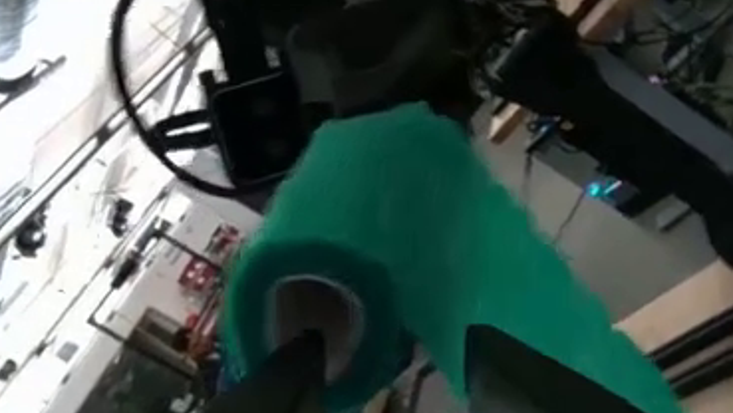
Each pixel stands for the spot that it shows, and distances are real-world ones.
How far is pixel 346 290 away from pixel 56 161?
380.4 cm

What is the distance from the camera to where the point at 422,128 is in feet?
0.546

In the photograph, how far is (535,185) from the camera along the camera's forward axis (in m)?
3.695

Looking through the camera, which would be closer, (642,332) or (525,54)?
(525,54)

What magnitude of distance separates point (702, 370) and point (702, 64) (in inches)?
88.69

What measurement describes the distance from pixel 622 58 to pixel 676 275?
2.417 feet

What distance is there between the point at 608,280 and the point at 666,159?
6.704ft

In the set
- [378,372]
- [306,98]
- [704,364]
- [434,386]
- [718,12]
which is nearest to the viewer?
[378,372]

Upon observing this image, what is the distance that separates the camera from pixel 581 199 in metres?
3.109

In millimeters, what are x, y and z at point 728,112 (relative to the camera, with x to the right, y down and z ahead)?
(1315, -341, 2408)

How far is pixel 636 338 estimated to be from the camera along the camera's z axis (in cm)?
88.6

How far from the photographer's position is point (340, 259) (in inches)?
4.55

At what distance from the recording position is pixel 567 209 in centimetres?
316.3

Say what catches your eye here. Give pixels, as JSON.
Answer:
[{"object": "bandage", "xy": [364, 259]}]

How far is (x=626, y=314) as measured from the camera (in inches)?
89.46

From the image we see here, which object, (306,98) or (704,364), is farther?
(704,364)

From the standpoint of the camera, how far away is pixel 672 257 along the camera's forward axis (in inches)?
88.49

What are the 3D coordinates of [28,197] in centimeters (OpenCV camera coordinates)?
(-180.7, -4.8, 335.8)
